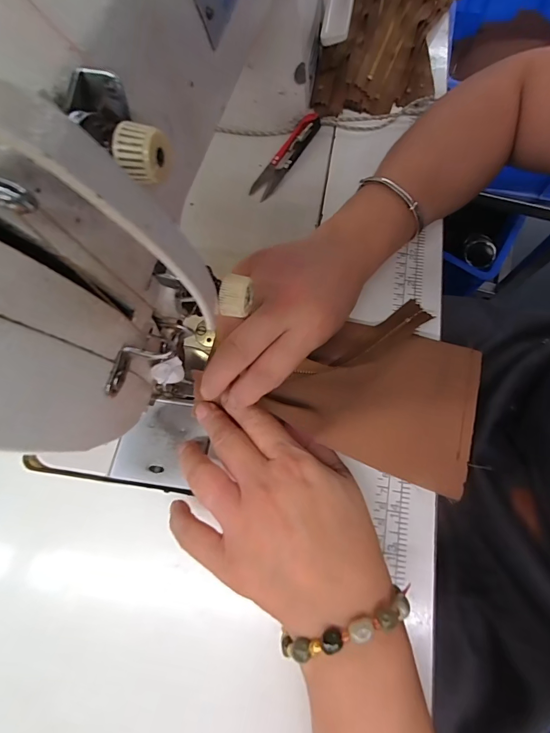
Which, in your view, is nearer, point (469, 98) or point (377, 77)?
point (469, 98)

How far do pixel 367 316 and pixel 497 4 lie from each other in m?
0.855

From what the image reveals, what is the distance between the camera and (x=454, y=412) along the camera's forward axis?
0.854 ft

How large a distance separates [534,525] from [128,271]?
0.422m

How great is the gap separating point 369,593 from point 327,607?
2.3cm

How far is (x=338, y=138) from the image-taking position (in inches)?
13.25

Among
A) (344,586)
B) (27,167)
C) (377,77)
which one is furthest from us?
(377,77)

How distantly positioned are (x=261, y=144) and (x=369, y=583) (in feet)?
1.210

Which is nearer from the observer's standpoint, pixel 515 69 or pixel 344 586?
pixel 344 586

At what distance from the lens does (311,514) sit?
8.54 inches

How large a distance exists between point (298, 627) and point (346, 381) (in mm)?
147

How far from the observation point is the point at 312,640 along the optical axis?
0.204 meters

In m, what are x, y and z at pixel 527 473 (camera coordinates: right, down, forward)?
(0.267, 0.108, 0.373)

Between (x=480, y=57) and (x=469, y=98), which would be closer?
(x=469, y=98)

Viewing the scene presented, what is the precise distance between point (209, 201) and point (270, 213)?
0.186 feet

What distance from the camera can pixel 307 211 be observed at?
1.052ft

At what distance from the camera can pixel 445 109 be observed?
0.262m

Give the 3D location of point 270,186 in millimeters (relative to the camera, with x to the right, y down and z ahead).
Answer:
(-1, -172, 327)

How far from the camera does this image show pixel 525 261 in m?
0.741

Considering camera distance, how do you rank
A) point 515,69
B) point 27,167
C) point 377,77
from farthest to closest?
point 377,77
point 515,69
point 27,167

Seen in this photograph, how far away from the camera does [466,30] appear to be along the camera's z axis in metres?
0.668

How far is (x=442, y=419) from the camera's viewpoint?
0.848 ft

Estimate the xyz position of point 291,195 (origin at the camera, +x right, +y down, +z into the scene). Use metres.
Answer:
(0.018, -0.162, 0.323)
